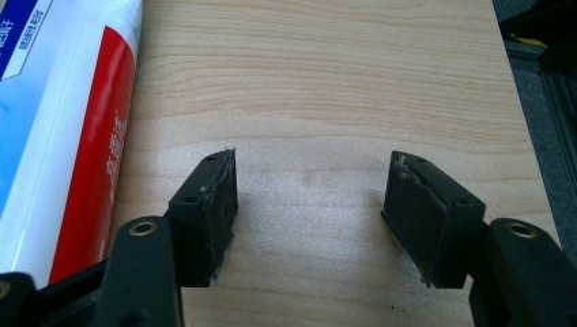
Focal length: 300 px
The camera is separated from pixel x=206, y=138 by 4.9 inches.
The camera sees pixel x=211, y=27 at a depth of 6.2 inches.
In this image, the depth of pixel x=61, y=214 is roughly 3.0 inches.
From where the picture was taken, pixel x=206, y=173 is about 3.1 inches away.
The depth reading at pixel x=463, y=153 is 4.8 inches.
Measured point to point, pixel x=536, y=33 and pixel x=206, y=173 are 61.6 inches apart.
